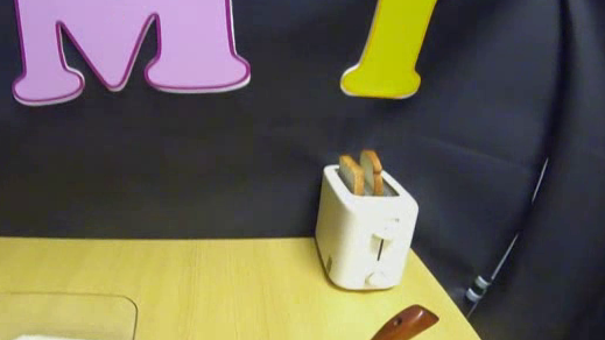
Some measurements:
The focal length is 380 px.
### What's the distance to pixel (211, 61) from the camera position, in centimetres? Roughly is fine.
about 49 centimetres

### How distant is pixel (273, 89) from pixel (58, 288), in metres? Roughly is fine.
about 0.50 metres

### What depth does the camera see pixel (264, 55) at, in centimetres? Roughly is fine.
about 51 centimetres

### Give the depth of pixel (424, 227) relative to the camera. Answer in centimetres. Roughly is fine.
about 73 centimetres

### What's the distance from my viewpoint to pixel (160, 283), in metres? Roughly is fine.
about 0.54 metres

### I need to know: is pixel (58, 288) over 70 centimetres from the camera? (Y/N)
N

